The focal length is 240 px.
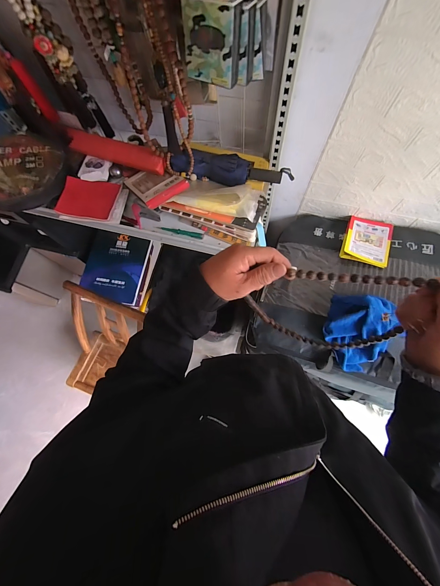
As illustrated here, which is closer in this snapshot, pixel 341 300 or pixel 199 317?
pixel 199 317

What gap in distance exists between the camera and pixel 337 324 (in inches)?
29.81

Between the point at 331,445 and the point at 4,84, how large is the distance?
3.366ft

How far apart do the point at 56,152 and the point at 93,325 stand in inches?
35.60

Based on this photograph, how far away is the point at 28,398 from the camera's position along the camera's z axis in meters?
1.593

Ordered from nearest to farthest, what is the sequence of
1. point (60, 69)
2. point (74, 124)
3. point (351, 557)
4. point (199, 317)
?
point (351, 557) < point (199, 317) < point (60, 69) < point (74, 124)

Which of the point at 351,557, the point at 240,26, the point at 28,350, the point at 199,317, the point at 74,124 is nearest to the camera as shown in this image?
the point at 351,557

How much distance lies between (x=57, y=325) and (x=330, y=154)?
1.861 m

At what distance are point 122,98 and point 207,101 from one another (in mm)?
266

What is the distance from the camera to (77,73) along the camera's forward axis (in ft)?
1.973

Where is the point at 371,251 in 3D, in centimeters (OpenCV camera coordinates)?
(53.6, -14.9, 85.2)

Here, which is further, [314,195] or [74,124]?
[314,195]

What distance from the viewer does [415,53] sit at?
0.465 metres

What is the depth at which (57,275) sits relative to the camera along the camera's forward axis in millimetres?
1636

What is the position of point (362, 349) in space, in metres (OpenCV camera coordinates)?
(0.444, 0.175, 0.756)

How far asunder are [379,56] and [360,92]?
7.2cm

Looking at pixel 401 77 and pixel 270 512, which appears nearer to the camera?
pixel 270 512

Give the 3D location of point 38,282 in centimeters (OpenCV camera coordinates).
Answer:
(-110.9, -6.9, 149.9)

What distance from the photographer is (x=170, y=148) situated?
652 millimetres

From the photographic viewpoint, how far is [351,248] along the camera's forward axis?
85.0 cm

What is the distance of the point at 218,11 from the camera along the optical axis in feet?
1.163

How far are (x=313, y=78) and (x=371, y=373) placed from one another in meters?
0.807

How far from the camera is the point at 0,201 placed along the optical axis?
0.678m
